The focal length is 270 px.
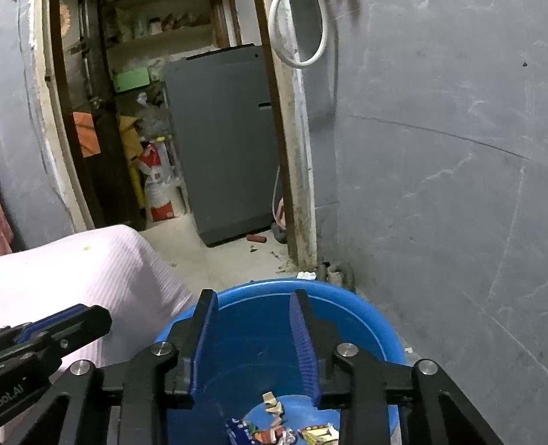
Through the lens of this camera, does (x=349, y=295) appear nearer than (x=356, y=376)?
No

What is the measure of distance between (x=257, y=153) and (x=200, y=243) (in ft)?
1.741

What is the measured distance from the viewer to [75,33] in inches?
38.13

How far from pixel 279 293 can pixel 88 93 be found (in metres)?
1.552

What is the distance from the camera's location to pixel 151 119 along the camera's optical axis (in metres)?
1.499

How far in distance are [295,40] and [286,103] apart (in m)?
0.203

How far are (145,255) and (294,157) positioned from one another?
0.606 m

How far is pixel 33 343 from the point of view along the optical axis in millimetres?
80

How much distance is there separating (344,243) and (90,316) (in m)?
0.902

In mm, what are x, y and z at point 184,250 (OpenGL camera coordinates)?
(-439, -139, -1296)

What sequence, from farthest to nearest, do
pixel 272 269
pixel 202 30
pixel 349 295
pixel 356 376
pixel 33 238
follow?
1. pixel 202 30
2. pixel 272 269
3. pixel 33 238
4. pixel 349 295
5. pixel 356 376

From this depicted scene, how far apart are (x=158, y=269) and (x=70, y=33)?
162.4 centimetres

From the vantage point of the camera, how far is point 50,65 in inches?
19.48

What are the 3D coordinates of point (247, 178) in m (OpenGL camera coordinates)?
(-0.115, 0.196, -1.197)

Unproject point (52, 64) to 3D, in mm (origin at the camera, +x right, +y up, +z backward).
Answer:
(-633, 475, -502)

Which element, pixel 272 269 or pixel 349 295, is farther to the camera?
pixel 272 269

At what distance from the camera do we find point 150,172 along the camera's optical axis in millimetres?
1518

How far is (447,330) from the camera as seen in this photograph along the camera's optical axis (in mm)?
513

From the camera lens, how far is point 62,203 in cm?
63.4

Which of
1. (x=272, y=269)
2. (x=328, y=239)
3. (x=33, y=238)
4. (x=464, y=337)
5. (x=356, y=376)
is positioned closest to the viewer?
(x=356, y=376)

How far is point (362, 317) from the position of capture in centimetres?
28.1

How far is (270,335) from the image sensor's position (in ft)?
1.225

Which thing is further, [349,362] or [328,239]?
[328,239]
